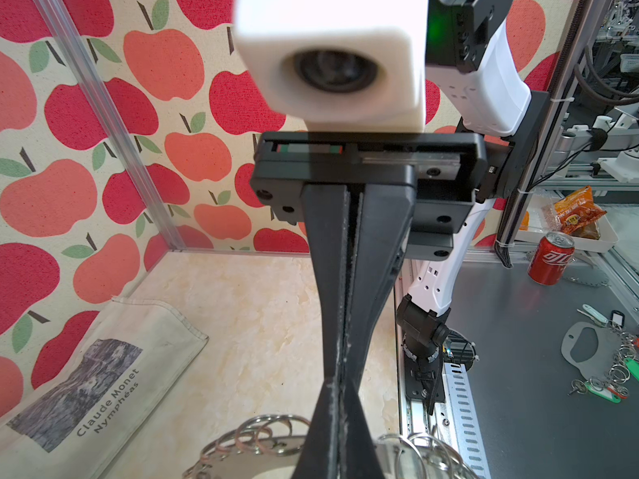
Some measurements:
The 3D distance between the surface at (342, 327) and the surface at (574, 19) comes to 675 mm.
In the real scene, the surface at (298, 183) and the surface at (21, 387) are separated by 818 mm, point to point.
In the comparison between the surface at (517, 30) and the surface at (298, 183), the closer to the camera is the surface at (298, 183).
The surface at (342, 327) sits 104 mm from the camera.
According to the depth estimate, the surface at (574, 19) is 440 mm from the camera.
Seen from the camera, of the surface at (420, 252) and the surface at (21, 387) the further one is the surface at (21, 387).
